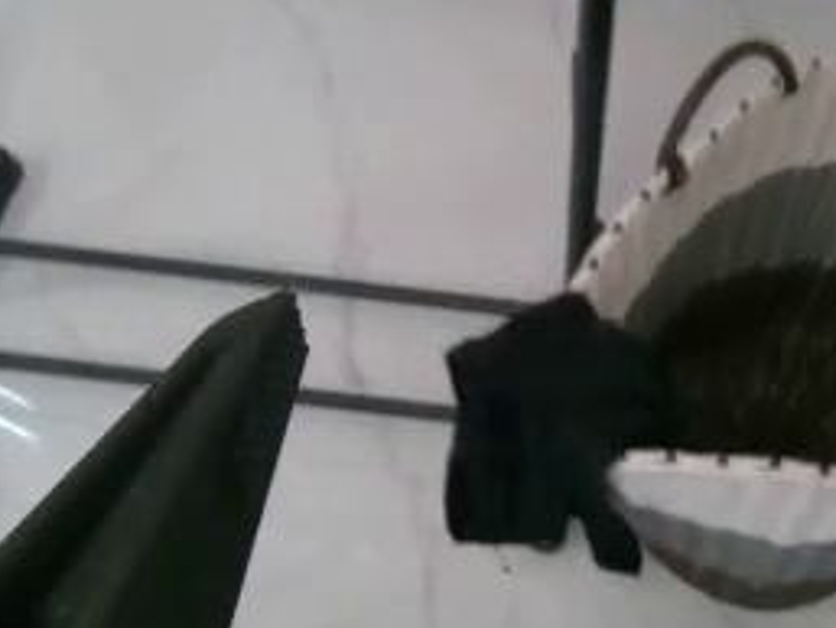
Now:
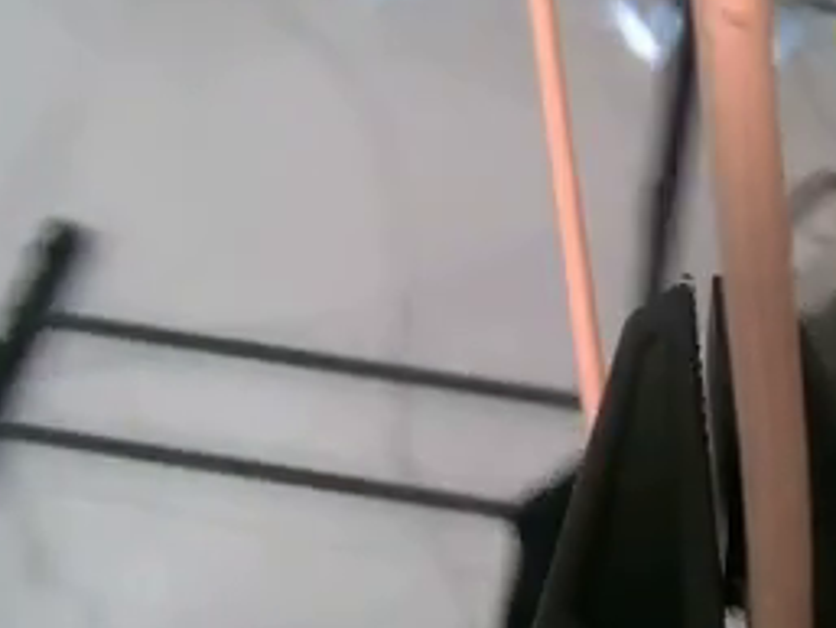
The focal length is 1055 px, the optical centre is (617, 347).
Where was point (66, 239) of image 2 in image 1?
[2, 168]
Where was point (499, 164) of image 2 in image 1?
[437, 85]
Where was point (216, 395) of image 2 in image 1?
[160, 314]
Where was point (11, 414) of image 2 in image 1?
out of view
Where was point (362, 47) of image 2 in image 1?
out of view
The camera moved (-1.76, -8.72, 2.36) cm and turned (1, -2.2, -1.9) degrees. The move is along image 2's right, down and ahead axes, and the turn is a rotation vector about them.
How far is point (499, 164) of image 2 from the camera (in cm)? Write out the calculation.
In image 1: (437, 85)
Lens distortion: small
With the camera's turn undone = (437, 85) rotated by (-1, 2.2, 1.9) degrees = (487, 101)
Disparity in y = 101 - 164 = -63 px
Pixels from centre = 101 - 347 = -246 px
Depth = (focal length * move down - pixels from centre * move ahead) / disparity = (1055 * (-8.72) - (-246) * 2.36) / (-63) = (-9199.6 - (-580.56)) / (-63) = -8619.04 / (-63) = 136.8 cm
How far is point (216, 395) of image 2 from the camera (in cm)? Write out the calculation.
In image 1: (160, 314)
Lens distortion: small
With the camera's turn undone = (160, 314) rotated by (-1, 2.2, 1.9) degrees = (209, 319)
Disparity in y = 319 - 395 = -76 px
Pixels from centre = 319 - 347 = -28 px
Depth = (focal length * move down - pixels from centre * move ahead) / disparity = (1055 * (-8.72) - (-28) * 2.36) / (-76) = (-9199.6 - (-66.08)) / (-76) = -9133.52 / (-76) = 120.2 cm
